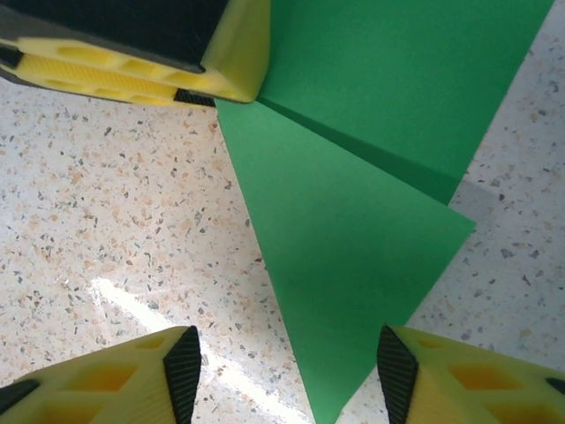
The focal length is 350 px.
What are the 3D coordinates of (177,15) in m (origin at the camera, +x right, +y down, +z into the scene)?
(-0.021, -0.040, 0.068)

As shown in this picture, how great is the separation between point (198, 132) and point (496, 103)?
0.387 ft

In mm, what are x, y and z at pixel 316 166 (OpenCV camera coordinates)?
(12, -18, 128)

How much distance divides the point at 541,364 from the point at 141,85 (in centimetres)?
16.6

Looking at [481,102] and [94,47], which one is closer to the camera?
[94,47]

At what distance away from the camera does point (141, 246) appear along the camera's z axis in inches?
5.71

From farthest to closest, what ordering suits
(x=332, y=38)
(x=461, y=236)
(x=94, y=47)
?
(x=332, y=38) > (x=461, y=236) > (x=94, y=47)

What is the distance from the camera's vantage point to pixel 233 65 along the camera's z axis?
0.273ft

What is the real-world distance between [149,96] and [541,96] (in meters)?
0.141

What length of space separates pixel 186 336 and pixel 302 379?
6.8cm

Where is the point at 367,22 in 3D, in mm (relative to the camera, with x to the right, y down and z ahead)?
(33, -77, 136)

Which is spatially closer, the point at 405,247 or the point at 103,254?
the point at 405,247

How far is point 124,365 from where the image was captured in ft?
0.230

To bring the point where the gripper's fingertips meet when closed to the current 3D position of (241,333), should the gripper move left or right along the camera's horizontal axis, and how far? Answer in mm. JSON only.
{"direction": "left", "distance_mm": 18}

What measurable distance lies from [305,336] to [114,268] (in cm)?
8.5

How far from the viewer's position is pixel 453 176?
132mm

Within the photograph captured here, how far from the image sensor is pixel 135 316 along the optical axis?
0.472 feet

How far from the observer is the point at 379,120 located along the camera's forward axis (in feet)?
0.443

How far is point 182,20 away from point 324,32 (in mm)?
86

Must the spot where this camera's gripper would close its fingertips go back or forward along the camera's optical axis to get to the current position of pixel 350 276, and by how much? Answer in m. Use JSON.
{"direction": "forward", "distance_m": 0.029}

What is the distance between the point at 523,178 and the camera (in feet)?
0.423

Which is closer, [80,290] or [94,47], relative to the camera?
[94,47]

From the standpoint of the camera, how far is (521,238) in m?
0.128

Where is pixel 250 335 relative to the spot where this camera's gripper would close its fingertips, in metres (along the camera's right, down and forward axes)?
(-0.015, 0.013, 0.045)

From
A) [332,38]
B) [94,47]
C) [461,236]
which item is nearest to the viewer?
[94,47]

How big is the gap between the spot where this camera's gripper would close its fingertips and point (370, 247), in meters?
0.047

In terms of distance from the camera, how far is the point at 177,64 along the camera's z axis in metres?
0.070
